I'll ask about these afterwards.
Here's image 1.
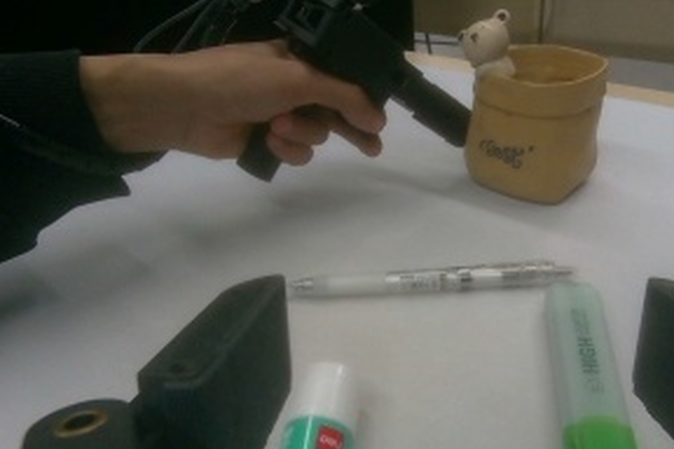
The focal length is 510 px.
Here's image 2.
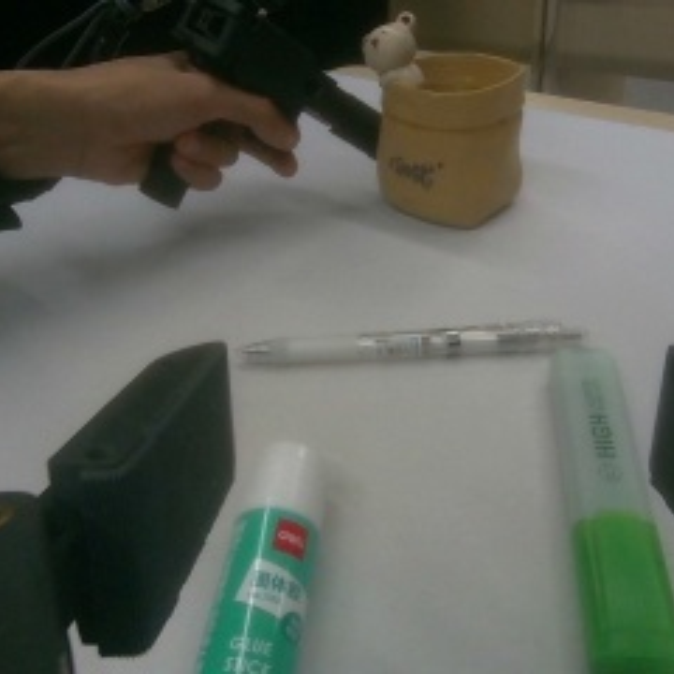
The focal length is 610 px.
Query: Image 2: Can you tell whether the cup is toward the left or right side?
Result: Right.
